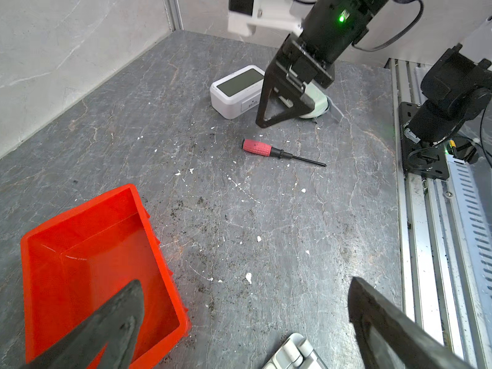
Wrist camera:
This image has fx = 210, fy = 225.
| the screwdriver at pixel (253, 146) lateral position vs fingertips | Right by 19 mm |
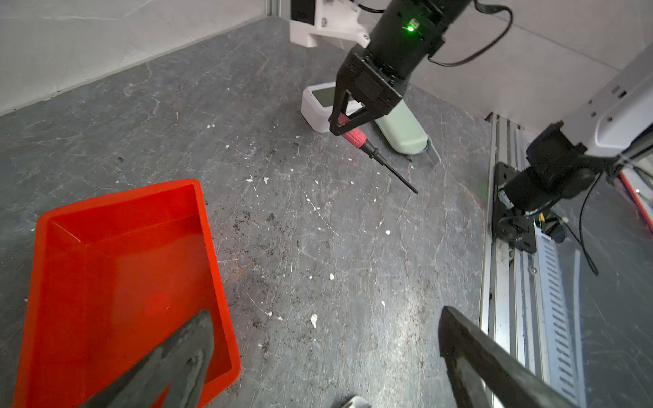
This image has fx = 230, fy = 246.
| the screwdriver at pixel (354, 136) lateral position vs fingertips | Right by 41 mm |
